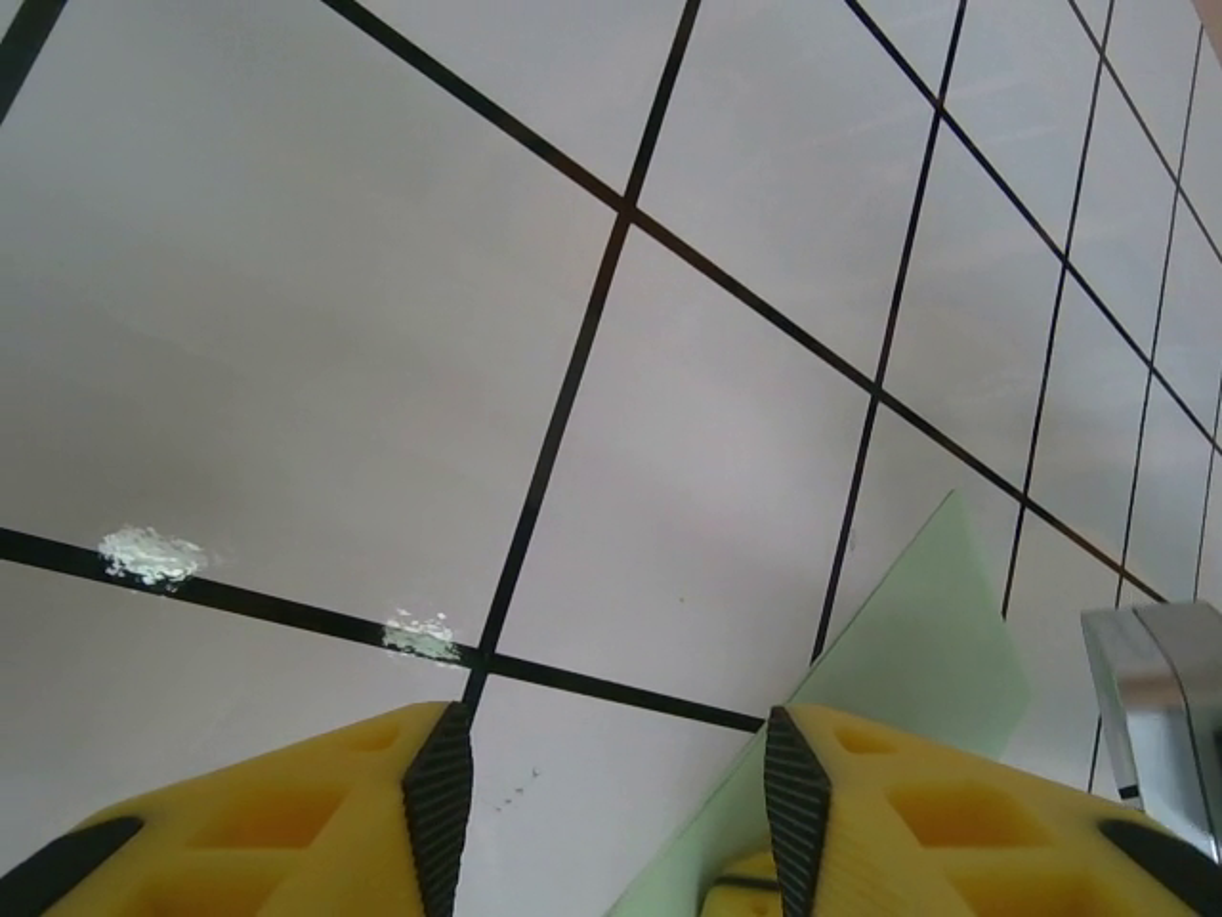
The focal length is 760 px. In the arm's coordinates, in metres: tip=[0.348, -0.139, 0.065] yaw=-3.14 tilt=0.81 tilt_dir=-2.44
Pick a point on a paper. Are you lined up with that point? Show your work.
Paper: pixel (927, 650)
Where the gripper would land if lowered vertically: (424, 655)
Offset right in the picture ≈ 0.168 m
Offset up in the picture ≈ -0.022 m
Picture right, in the arm's axes = (cos(yaw), sin(yaw)) = (cos(-3.14), sin(-3.14)) = (-1.000, -0.002)
Picture up, in the arm's axes = (-sin(yaw), cos(yaw)) = (0.002, -1.000)
Move = offset right * picture right + offset up * picture up = 0.168 * (-1.000, -0.002) + (-0.022) * (0.002, -1.000) = (-0.168, 0.022) m
New position = tip + move = (0.348, -0.139) + (-0.168, 0.022) = (0.180, -0.117) m
Length of the move = sqrt((-0.168)^2 + 0.022^2) = 0.169 m
Lined up (within 0.02 m)? 0.169 >= 0.02, so no
